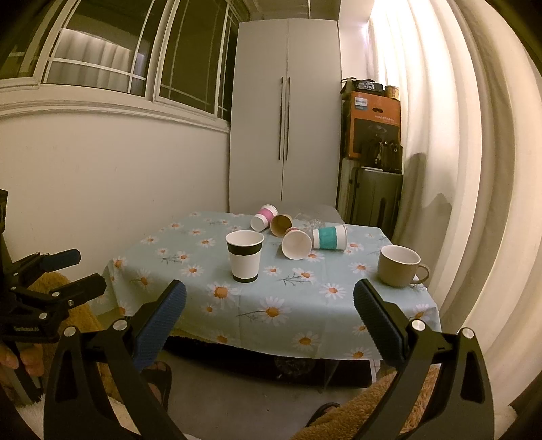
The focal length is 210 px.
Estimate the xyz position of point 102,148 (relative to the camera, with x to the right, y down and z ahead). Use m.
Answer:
(-0.672, -0.308, 0.599)

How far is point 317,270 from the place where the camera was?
18.12 inches

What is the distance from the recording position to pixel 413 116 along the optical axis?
3.119ft

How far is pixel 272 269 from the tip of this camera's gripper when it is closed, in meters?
0.34

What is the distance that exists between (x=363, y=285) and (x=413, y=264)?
35.4 cm

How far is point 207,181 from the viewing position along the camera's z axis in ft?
5.25

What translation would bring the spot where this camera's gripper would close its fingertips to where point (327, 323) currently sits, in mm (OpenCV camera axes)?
(108, 145, 213)

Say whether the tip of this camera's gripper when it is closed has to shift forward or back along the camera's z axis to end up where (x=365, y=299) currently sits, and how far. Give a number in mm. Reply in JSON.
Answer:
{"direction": "back", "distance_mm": 35}

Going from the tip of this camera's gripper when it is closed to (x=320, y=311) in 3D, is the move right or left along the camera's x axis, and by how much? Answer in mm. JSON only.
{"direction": "right", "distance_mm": 92}

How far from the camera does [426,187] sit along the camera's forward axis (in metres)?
0.90

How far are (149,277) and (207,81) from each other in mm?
1591

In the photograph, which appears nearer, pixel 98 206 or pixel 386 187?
pixel 98 206

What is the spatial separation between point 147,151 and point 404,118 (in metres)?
1.67

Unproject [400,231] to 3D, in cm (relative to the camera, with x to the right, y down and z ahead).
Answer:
(84.3, 4.0, 114.1)

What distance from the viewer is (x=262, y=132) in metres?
1.74

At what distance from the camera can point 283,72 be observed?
1.52m

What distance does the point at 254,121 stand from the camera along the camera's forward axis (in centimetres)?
172.3

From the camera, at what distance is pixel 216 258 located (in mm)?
506

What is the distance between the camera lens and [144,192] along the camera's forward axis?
0.92m

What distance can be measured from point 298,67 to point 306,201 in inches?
50.42

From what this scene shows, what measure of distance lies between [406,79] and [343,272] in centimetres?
151.4

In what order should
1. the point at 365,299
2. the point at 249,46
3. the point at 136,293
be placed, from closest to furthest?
the point at 365,299
the point at 136,293
the point at 249,46

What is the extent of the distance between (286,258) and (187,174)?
106.9 cm

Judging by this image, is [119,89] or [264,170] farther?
[264,170]

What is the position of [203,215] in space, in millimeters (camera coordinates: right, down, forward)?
(-271, -41, 845)

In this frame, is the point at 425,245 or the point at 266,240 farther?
the point at 425,245

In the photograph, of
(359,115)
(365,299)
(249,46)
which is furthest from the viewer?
(249,46)
